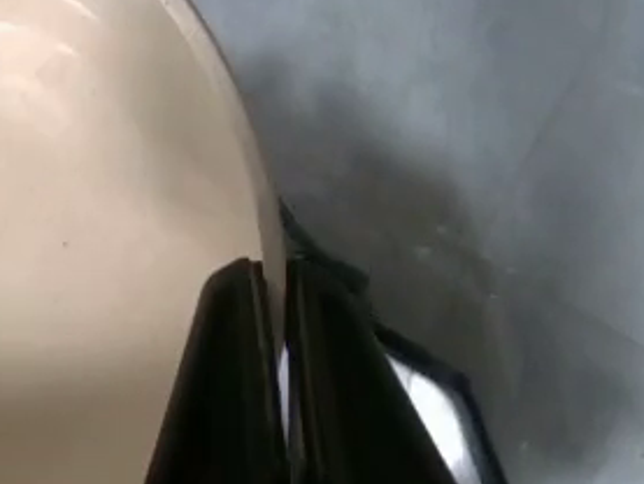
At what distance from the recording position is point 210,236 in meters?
0.154

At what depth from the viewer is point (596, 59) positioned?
25.83 inches

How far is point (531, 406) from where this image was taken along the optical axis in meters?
0.683

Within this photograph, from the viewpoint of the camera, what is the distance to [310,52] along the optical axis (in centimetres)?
70.4

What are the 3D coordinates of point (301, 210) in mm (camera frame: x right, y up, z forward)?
(-21, 28, 721)

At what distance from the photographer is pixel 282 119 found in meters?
0.714

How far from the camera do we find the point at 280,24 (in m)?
0.708

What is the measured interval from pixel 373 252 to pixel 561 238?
6.16 inches

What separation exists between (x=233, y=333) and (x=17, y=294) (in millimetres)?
87

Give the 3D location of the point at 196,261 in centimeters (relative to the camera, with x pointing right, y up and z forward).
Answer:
(-2.6, -0.4, 15.7)

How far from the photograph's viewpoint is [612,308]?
26.15 inches

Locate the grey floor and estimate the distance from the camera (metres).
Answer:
[640,191], 0.655 metres

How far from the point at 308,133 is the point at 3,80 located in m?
0.555

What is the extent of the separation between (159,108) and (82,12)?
0.023 meters

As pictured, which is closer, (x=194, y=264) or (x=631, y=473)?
(x=194, y=264)

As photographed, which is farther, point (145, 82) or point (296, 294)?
point (145, 82)

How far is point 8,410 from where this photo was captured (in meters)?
0.165
